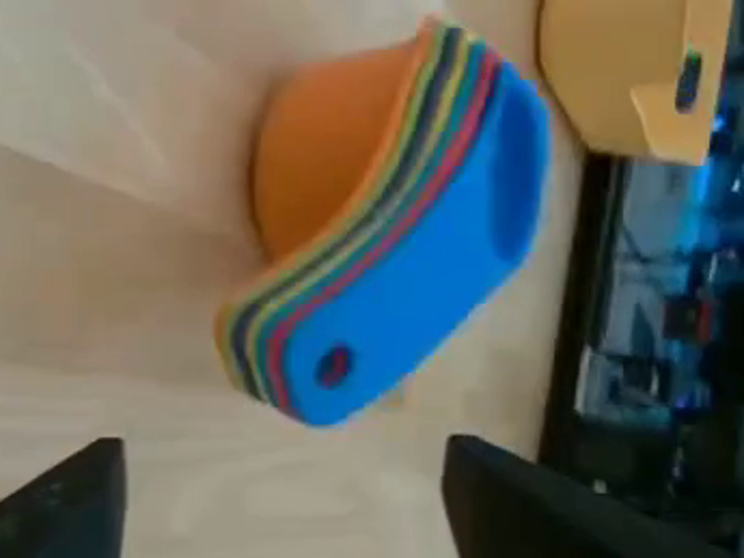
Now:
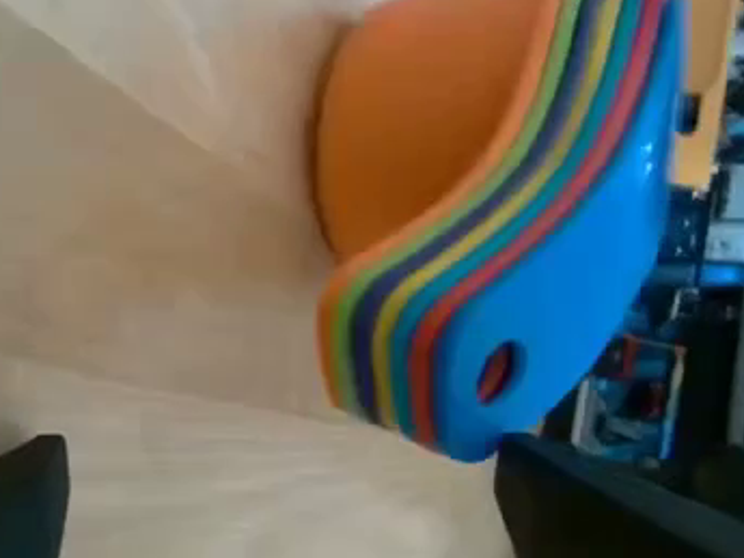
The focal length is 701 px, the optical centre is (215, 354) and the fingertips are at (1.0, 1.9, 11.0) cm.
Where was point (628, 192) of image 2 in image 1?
[459, 219]
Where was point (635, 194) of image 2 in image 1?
[468, 219]
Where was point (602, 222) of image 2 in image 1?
[433, 245]
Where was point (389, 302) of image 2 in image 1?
[255, 321]
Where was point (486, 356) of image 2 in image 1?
[321, 356]
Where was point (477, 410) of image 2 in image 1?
[323, 393]
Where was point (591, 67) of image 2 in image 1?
[435, 129]
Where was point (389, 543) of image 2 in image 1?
[357, 491]
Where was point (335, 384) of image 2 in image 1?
[231, 375]
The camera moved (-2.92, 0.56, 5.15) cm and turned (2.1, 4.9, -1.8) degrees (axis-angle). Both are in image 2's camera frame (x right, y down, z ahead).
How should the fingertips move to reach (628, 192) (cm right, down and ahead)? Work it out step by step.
In image 1: (459, 219)
Lens distortion: small
Corrected for the turn = (459, 219) rotated by (-2.1, -4.9, 1.8) degrees = (396, 255)
Parallax in x = 396 - 628 = -232 px
Pixels from centre = 396 - 215 = 181 px
Depth = (focal length * move right - pixels from centre * move ahead) / parallax = (701 * (-2.92) - 181 * 5.15) / (-232) = (-2046.92 - 932.15) / (-232) = -2979.07 / (-232) = 12.8 cm
Right of the camera = (x - centre x) * depth / focal length = (628 - 215) * 12.8 / 701 = 7.5 cm
Down from the camera = (y - centre y) * depth / focal length = (192 - 354) * 12.8 / 701 = -3.0 cm
Offset = (right, down, depth) - fingertips = (7.5, -3.0, 12.8) - (1.0, 1.9, 11.0) = (6.5, -4.9, 1.8) cm
Between the fingers? no
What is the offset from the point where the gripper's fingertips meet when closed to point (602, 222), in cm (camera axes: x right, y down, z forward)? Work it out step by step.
In image 1: (433, 245)
Lens distortion: small
Corrected for the turn = (433, 245) rotated by (-2.1, -4.9, 1.8) degrees = (371, 279)
Parallax in x = 371 - 602 = -231 px
Pixels from centre = 371 - 215 = 156 px
Depth = (focal length * move right - pixels from centre * move ahead) / parallax = (701 * (-2.92) - 156 * 5.15) / (-231) = (-2046.92 - 803.4) / (-231) = -2850.32 / (-231) = 12.3 cm
Right of the camera = (x - centre x) * depth / focal length = (602 - 215) * 12.3 / 701 = 6.8 cm
Down from the camera = (y - centre y) * depth / focal length = (222 - 354) * 12.3 / 701 = -2.3 cm
Offset = (right, down, depth) - fingertips = (6.8, -2.3, 12.3) - (1.0, 1.9, 11.0) = (5.8, -4.2, 1.3) cm
Between the fingers? no
